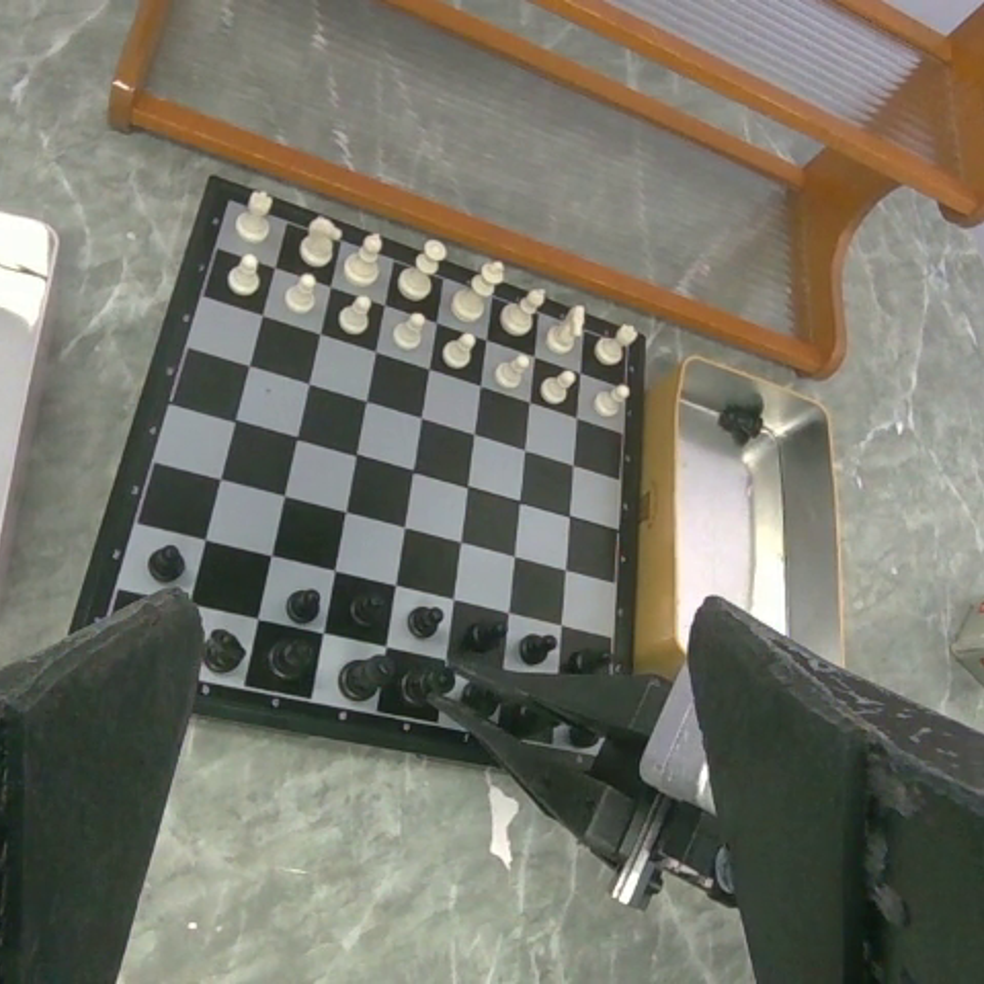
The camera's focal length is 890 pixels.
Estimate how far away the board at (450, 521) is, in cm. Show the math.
Actual size ~ 28.0 cm
Edges: (134, 422), (635, 579)
Size in the image = sqrt((635 - 134)**2 + (579 - 422)**2) = 525 px
Depth = focal length * actual size / size in the image = 890 * 28.0 / 525 = 47.5 cm
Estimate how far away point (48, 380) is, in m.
0.426
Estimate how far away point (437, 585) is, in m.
0.455
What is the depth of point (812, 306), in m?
0.649
